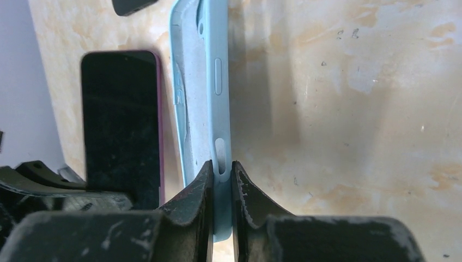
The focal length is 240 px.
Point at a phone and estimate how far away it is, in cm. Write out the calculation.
Pixel: (121, 76)
Opposite edges: (120, 50), (123, 191)
Size in pixels = sqrt((123 - 120)^2 + (191 - 50)^2) = 141 px
Real size: about 12.5 cm
Depth = focal length * real size / size in pixels = 240 * 12.5 / 141 = 21.3 cm
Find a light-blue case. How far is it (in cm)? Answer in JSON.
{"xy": [196, 57], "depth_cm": 16.9}
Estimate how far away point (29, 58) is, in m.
0.470
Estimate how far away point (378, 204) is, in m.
0.119
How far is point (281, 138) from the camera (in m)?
0.147
